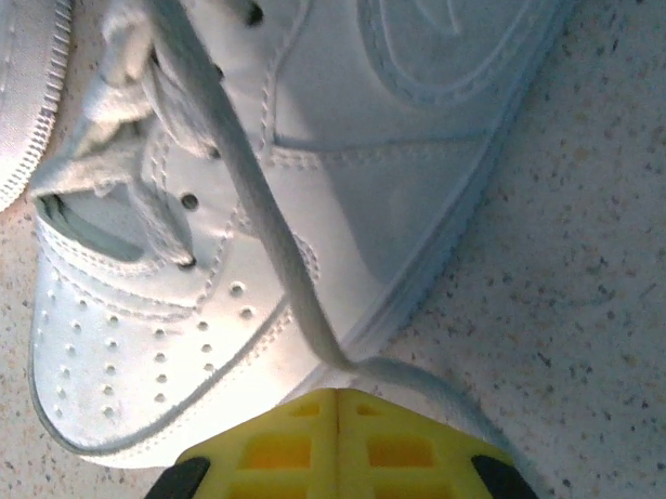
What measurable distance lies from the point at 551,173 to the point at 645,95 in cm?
3.2

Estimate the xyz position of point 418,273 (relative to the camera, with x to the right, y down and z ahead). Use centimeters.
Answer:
(2.4, 0.7, 11.8)

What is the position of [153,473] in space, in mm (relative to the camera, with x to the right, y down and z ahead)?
(-74, 92, 172)

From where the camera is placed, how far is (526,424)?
0.131 m

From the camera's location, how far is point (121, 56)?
72 millimetres

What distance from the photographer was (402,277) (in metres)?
0.111

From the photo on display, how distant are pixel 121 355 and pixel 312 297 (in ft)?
0.168

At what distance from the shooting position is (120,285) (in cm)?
9.5

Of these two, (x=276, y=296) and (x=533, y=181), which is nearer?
(x=276, y=296)

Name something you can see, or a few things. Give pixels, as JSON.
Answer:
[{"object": "lace", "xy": [256, 217]}]

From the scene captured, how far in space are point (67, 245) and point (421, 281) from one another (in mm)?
91

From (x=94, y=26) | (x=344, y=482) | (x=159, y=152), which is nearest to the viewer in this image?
(x=344, y=482)

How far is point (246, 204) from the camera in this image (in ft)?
0.279

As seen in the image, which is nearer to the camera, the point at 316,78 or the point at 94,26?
the point at 316,78

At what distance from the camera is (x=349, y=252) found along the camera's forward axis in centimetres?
10.2

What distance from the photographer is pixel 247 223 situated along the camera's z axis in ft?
0.295

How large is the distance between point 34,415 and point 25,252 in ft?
0.246

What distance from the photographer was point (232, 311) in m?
0.100
